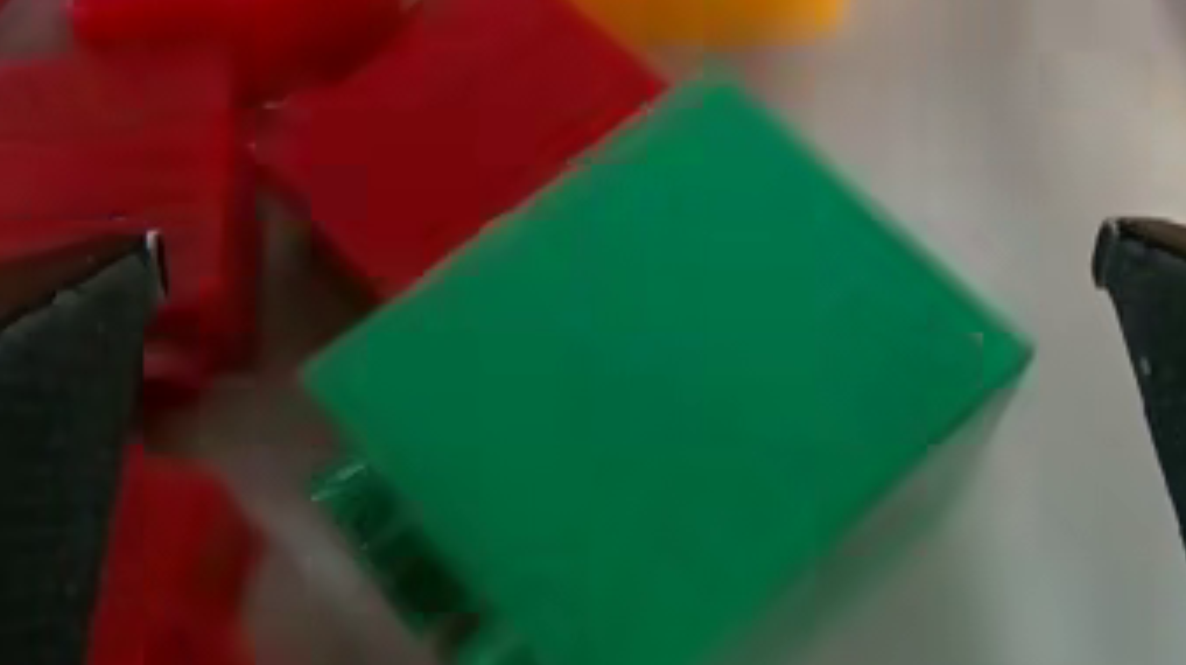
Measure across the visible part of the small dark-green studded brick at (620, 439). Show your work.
Actual span ≈ 4.5 cm
Edges: (422, 636), (863, 201)
Span in the image = √((863 − 422)² + (636 − 201)²) = 619 px
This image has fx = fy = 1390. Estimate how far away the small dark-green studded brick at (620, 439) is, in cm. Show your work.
Distance = focal length × actual span ÷ span in the image = 1390 × 4.5 ÷ 619 = 10.1 cm
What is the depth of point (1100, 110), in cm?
14.1
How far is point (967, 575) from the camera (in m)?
0.115
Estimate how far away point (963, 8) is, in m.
0.149
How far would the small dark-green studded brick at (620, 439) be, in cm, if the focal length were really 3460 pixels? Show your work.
Distance = focal length × actual span ÷ span in the image = 3460 × 4.5 ÷ 619 = 25.2 cm
